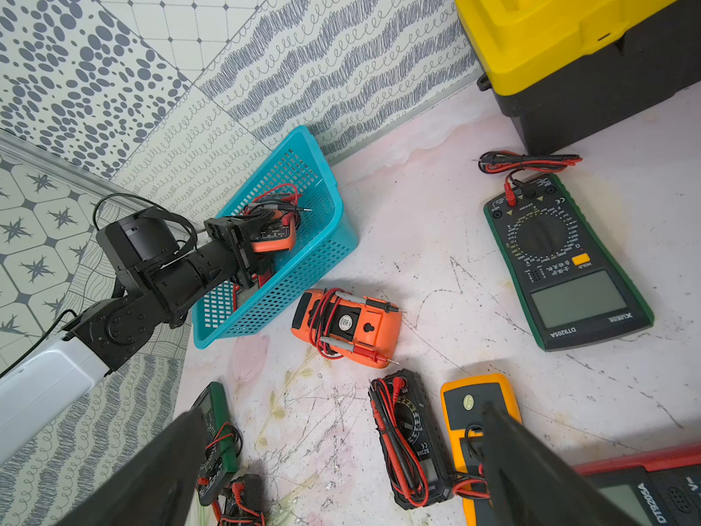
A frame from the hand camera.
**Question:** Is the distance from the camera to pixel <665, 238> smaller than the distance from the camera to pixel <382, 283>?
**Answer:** yes

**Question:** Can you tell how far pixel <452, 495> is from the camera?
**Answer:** 29.8 cm

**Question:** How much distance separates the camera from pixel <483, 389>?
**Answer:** 29.8 cm

